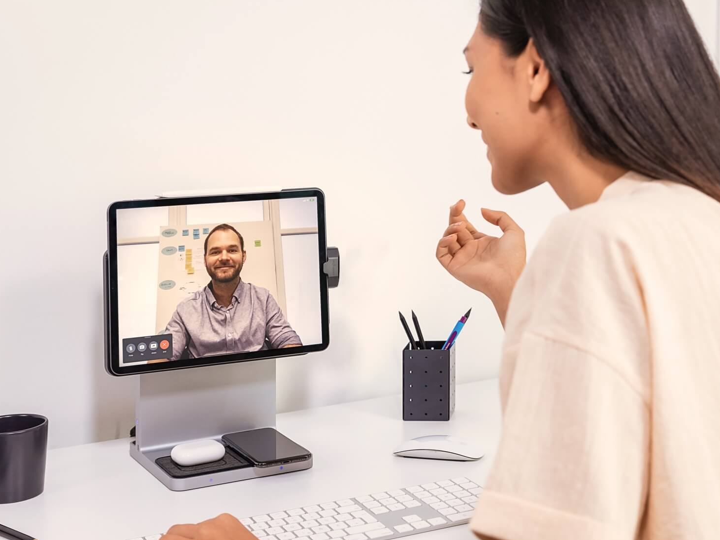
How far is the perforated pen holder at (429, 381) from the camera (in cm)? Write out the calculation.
Opposite edges: (429, 340), (429, 421)
Actual size across the line of sight: about 13.1 cm
Size in the image = 421 - 340 = 81 px
Focal length: about 880 px
Depth = focal length * actual size / size in the image = 880 * 13.1 / 81 = 142.3 cm
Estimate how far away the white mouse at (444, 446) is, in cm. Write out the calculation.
Opposite edges: (396, 450), (484, 455)
Actual size across the line of sight: about 12.5 cm
Size in the image = sqrt((484 - 396)^2 + (455 - 450)^2) = 88 px
Depth = focal length * actual size / size in the image = 880 * 12.5 / 88 = 125.0 cm
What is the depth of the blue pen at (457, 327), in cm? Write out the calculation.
Opposite edges: (469, 309), (444, 350)
Actual size across the line of sight: about 8.0 cm
Size in the image = sqrt((469 - 444)^2 + (350 - 309)^2) = 48 px
Depth = focal length * actual size / size in the image = 880 * 8.0 / 48 = 146.7 cm
